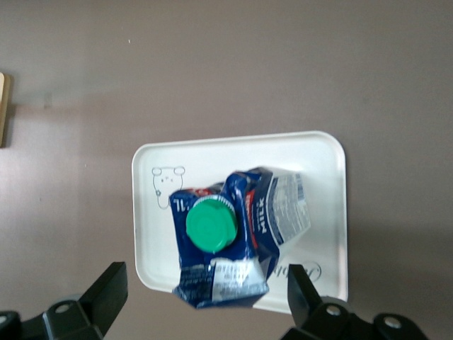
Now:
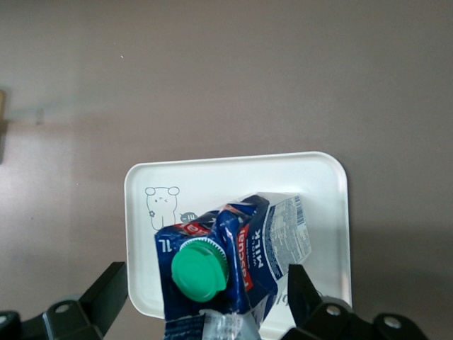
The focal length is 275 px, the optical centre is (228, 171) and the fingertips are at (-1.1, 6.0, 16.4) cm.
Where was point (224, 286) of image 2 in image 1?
[234, 236]
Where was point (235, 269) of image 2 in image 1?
[243, 223]
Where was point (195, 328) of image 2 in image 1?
[206, 277]
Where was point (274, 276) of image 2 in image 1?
[276, 242]
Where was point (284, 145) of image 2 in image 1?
[286, 126]
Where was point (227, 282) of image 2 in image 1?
[236, 234]
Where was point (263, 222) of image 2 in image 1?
[267, 191]
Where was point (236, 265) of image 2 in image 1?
[245, 219]
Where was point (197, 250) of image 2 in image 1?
[210, 205]
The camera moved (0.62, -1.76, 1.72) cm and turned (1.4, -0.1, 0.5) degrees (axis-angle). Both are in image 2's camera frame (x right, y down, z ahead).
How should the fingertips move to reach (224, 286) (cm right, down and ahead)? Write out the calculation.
Same point in image 1: (234, 236)
Lens distortion: small
Without the rotation = (234, 236) rotated by (-1.4, 0.1, -0.5) degrees = (235, 243)
Parallax in y = 243 - 286 = -43 px
Pixels from centre = 243 - 171 = 72 px
Depth = (focal length * move down - pixels from centre * move ahead) / parallax = (275 * (-1.76) - 72 * 1.72) / (-43) = (-484 - 123.84) / (-43) = -607.84 / (-43) = 14.1 cm
Right of the camera = (x - centre x) * depth / focal length = (224 - 228) * 14.1 / 275 = -0.2 cm
Down from the camera = (y - centre y) * depth / focal length = (286 - 171) * 14.1 / 275 = 5.9 cm
Offset = (right, down, depth) - fingertips = (-0.2, 5.9, 14.1) - (-1.1, 6.0, 16.4) = (0.9, -0.1, -2.3) cm
If I closed now, would that point be between the fingertips? yes
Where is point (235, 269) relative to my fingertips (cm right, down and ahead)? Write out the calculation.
Same point in image 1: (243, 223)
Lens distortion: small
Without the rotation = (243, 223) rotated by (-1.4, 0.1, -0.5) degrees = (244, 230)
Parallax in y = 230 - 269 = -39 px
Pixels from centre = 230 - 171 = 59 px
Depth = (focal length * move down - pixels from centre * move ahead) / parallax = (275 * (-1.76) - 59 * 1.72) / (-39) = (-484 - 101.48) / (-39) = -585.48 / (-39) = 15.0 cm
Right of the camera = (x - centre x) * depth / focal length = (235 - 228) * 15.0 / 275 = 0.4 cm
Down from the camera = (y - centre y) * depth / focal length = (269 - 171) * 15.0 / 275 = 5.3 cm
Offset = (right, down, depth) - fingertips = (0.4, 5.3, 15.0) - (-1.1, 6.0, 16.4) = (1.5, -0.7, -1.4) cm
If I closed now, would that point be between the fingertips? yes
